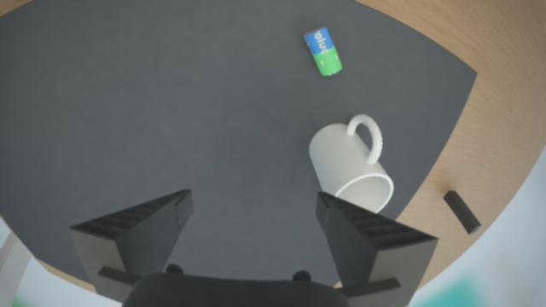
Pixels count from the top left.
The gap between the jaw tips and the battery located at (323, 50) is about 16.9 centimetres.
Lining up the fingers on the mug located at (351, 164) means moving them 9.6 centimetres right and 0.2 centimetres up.
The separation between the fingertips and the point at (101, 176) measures 34.1 centimetres.
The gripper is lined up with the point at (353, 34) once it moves 11.0 centimetres right and 15.0 centimetres up.
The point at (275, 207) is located 24.5 centimetres from the end effector's fingertips.
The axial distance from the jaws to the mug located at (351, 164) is 8.2 centimetres.
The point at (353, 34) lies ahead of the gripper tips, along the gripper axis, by 11.6 centimetres.
